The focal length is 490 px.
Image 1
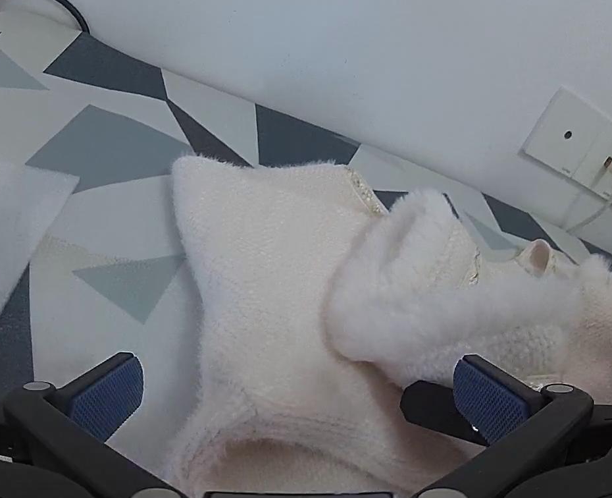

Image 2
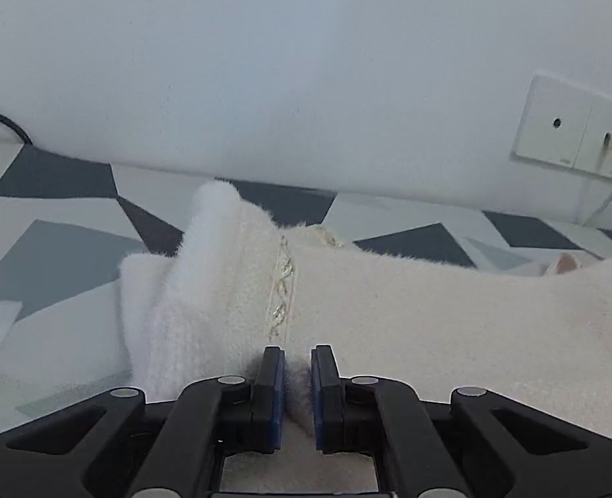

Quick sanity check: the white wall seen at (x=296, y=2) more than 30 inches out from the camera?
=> No.
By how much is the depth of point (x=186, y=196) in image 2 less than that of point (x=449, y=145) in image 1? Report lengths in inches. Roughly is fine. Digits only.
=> 5
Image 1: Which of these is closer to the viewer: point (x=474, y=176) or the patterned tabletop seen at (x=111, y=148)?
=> patterned tabletop seen at (x=111, y=148)
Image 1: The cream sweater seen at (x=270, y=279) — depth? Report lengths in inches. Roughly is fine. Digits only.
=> 9
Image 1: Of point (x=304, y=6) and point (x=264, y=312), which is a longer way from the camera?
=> point (x=304, y=6)
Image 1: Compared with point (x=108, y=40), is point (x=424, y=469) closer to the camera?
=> Yes.
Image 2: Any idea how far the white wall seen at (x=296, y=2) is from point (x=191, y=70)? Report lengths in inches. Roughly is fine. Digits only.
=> 4
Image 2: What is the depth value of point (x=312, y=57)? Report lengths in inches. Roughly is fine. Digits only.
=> 16
